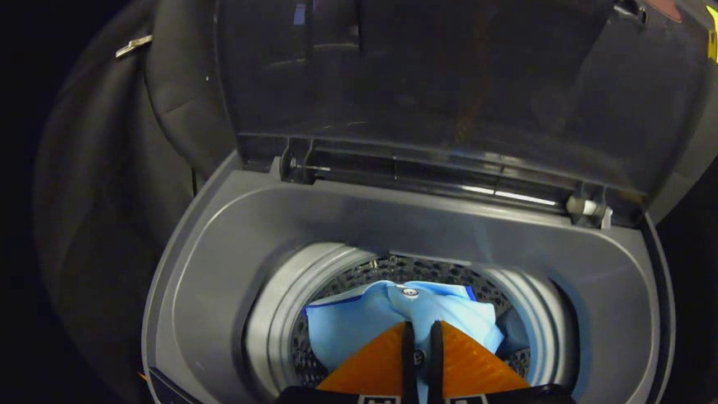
Prompt: Please give distance of pixel x=444, y=376 from pixel x=553, y=129. [millimeters] Number only.
Response: 232

Prompt: Please give distance of pixel x=493, y=401 from pixel x=510, y=383. [millimeters] Number only.
Response: 19

Prompt: depth of pixel x=553, y=129
[millimeters] Number only.
Response: 180

Prompt: what depth is pixel x=444, y=376 at
[millimeters] Number only.
Response: 74

Prompt: Is the separation between pixel x=510, y=383 and the camera under 26 millimeters? Reply YES or NO.
Response: NO

Prompt: Is the gap between the camera and pixel x=493, y=401 smaller than 20 millimeters? Reply YES or NO.
Response: NO

